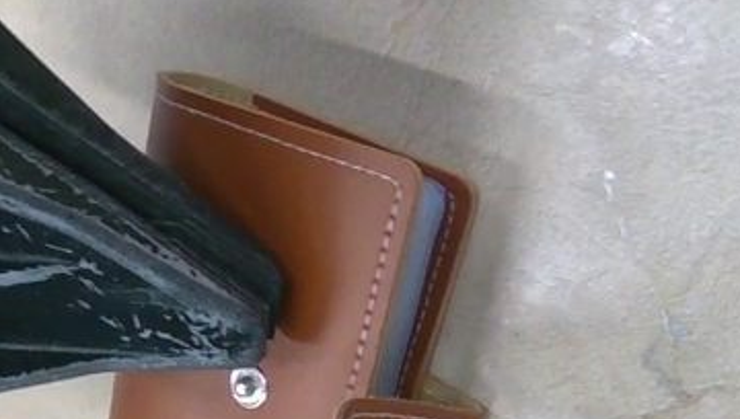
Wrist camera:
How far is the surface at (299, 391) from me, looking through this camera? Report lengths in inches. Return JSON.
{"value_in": 6.6}
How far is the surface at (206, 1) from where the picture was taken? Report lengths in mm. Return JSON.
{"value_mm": 205}
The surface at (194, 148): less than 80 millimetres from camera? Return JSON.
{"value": false}
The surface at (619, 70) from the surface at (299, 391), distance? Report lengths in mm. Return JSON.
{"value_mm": 82}
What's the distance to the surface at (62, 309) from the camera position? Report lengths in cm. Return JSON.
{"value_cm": 14.9}
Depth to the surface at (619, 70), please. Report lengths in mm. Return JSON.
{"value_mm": 153}
